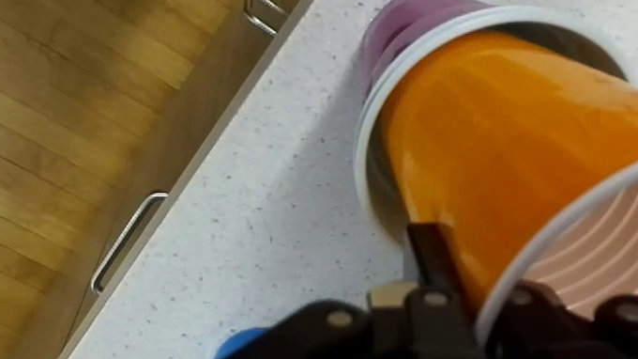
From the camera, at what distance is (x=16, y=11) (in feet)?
3.883

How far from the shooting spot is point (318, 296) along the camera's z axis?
1.288 feet

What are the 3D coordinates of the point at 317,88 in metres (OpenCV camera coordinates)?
(-0.001, -0.044, 0.340)

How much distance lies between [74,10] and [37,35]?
0.083 m

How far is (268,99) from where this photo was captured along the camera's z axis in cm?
34.1

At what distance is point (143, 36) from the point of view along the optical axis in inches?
47.31

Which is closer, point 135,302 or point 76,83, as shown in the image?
point 135,302

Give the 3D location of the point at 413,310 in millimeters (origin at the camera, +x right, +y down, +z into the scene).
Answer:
(17, 24, 124)

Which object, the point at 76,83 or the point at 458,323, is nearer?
the point at 458,323

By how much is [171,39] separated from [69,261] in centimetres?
51.8

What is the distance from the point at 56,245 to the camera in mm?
1389

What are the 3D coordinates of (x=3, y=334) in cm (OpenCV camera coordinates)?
(-69.0, 33.8, 148.8)

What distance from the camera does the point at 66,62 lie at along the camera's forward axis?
4.010 ft

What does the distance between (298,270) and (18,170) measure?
1091 millimetres

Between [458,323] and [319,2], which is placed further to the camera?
[319,2]

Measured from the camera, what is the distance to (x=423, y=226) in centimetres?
16.3

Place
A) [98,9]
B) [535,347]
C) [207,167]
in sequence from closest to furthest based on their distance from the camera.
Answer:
[535,347], [207,167], [98,9]

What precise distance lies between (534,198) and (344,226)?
25.0 cm

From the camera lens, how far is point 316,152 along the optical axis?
354 millimetres

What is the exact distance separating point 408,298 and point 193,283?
273mm

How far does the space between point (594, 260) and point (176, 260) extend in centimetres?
23.8

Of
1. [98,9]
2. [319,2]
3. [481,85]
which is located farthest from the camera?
[98,9]

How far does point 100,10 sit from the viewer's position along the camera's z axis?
118.3 centimetres
